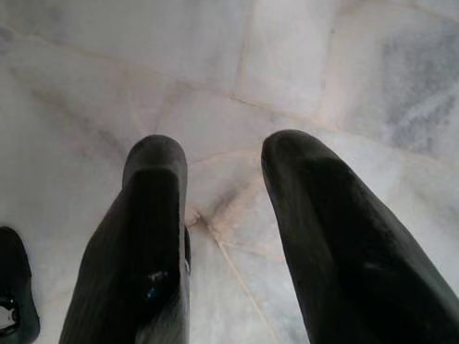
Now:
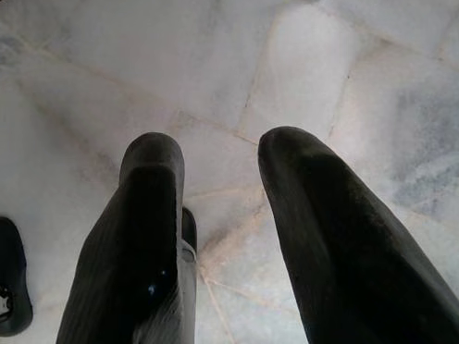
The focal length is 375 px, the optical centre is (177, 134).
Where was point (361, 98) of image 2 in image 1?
[348, 50]
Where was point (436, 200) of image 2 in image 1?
[430, 138]
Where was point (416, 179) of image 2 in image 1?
[410, 121]
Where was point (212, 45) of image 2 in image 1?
[200, 15]
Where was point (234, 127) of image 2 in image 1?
[230, 90]
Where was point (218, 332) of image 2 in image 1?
[239, 294]
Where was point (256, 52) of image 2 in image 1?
[243, 17]
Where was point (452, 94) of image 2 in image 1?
[432, 38]
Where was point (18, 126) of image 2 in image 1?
[15, 113]
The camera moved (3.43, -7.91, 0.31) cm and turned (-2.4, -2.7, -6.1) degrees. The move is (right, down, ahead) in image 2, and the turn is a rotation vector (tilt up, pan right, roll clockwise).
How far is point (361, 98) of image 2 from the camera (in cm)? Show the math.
In image 1: (348, 50)
Lens distortion: small
Corrected for the turn = (348, 50) rotated by (2.4, 2.7, 6.1) degrees = (381, 51)
Shift in y = 51 − 98 = -47 px
Pixels from centre = 51 − 134 = -83 px
Depth = (focal length × move down − pixels from centre × move ahead) ÷ shift = (375 × (-7.91) − (-83) × 0.31) ÷ (-47) = (-2966.25 − (-25.73)) ÷ (-47) = -2940.52 ÷ (-47) = 62.6 cm
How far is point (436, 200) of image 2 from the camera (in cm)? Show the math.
In image 1: (430, 138)
Lens distortion: small
Corrected for the turn = (430, 138) rotated by (2.4, 2.7, 6.1) degrees = (455, 151)
Shift in y = 151 − 200 = -49 px
Pixels from centre = 151 − 134 = 17 px
Depth = (focal length × move down − pixels from centre × move ahead) ÷ shift = (375 × (-7.91) − 17 × 0.31) ÷ (-49) = (-2966.25 − 5.27) ÷ (-49) = -2971.52 ÷ (-49) = 60.6 cm
